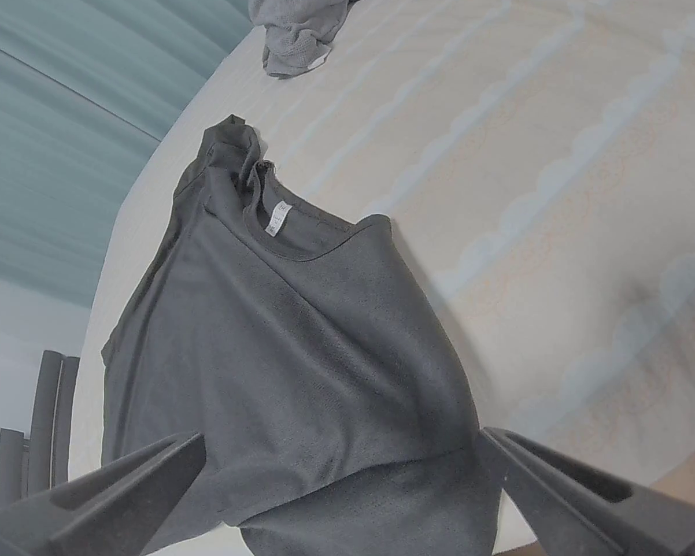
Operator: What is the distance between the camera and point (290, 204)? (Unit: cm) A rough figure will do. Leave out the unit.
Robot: 26
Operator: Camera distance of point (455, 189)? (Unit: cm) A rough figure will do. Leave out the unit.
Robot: 17
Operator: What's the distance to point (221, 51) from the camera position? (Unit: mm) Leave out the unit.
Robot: 1167
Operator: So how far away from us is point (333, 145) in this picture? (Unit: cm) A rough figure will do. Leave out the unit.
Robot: 26
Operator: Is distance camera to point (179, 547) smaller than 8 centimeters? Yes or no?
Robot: No.
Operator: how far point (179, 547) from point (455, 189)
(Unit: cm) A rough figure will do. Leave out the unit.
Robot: 38
